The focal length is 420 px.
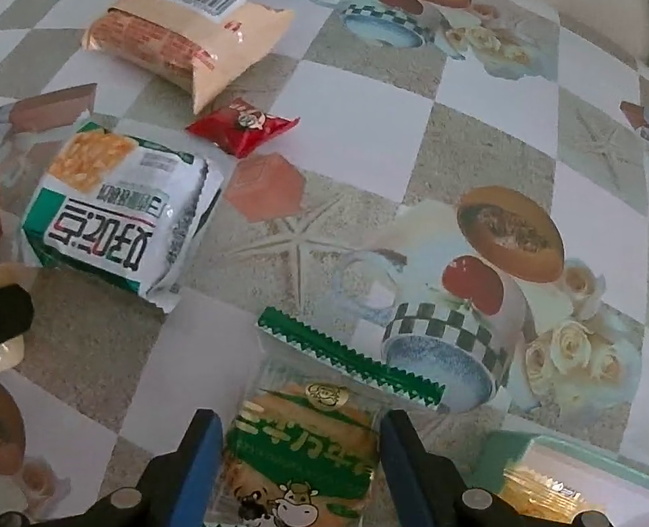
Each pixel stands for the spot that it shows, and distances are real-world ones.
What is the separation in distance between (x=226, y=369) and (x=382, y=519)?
0.077m

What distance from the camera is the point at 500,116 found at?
0.600 ft

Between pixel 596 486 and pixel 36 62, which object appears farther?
pixel 36 62

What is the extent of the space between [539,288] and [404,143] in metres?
0.083

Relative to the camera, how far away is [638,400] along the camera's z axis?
0.142 meters

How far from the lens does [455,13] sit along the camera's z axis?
0.689 feet

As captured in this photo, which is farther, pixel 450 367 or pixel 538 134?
pixel 538 134

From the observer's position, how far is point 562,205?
0.169 m

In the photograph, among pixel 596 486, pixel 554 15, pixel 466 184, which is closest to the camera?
pixel 596 486

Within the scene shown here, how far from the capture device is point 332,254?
0.503 feet

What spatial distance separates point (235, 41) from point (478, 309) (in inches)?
5.72

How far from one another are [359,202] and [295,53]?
0.089 m

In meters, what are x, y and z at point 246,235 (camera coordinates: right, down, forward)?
(-0.029, -0.011, 0.154)

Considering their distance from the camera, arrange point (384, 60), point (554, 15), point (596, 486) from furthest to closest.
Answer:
point (554, 15)
point (384, 60)
point (596, 486)

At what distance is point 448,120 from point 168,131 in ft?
0.413

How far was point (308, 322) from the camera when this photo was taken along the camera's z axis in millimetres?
145

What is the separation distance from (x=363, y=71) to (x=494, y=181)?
8.0 centimetres

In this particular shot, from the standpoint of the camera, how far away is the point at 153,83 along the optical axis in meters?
0.178

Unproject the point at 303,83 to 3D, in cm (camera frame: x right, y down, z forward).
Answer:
(-0.9, -8.4, 18.1)

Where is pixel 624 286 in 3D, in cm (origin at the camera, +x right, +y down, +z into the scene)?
(14.3, 0.6, 15.9)

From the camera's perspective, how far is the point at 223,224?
15.5 centimetres

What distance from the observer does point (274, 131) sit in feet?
0.501

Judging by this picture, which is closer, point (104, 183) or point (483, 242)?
point (104, 183)
